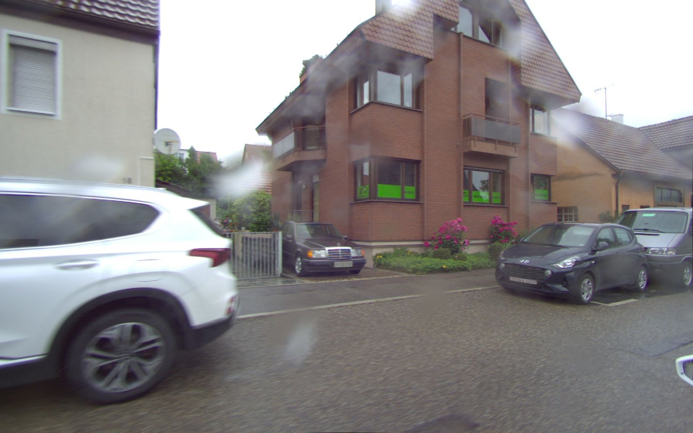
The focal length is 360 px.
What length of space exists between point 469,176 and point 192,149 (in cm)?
1778

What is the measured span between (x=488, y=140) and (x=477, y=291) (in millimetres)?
9473

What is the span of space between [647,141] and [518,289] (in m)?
26.1

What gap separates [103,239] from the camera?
282 cm

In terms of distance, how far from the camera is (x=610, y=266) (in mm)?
7150

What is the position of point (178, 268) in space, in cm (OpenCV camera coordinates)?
(-145, 40, 302)

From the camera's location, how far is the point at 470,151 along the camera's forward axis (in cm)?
1305

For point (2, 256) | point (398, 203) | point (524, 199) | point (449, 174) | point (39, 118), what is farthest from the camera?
point (524, 199)

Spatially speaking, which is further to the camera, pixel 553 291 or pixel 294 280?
pixel 294 280

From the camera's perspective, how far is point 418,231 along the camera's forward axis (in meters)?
12.0

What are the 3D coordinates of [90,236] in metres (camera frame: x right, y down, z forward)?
(-2.04, 0.13, 2.80)

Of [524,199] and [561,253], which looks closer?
[561,253]

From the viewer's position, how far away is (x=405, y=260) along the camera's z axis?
10.2m

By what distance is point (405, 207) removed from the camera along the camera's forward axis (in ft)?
38.6

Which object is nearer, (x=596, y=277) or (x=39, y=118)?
(x=596, y=277)

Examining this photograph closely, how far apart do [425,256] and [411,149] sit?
3.54 m

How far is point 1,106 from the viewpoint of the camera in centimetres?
697

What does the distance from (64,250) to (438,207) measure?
1118 cm

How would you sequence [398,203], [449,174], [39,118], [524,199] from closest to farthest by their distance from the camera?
[39,118], [398,203], [449,174], [524,199]

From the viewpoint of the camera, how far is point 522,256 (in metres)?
6.92

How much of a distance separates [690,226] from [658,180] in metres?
15.1

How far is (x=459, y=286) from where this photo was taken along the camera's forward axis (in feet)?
24.9

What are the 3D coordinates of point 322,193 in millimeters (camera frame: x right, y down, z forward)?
(-1077, -990, 14309)
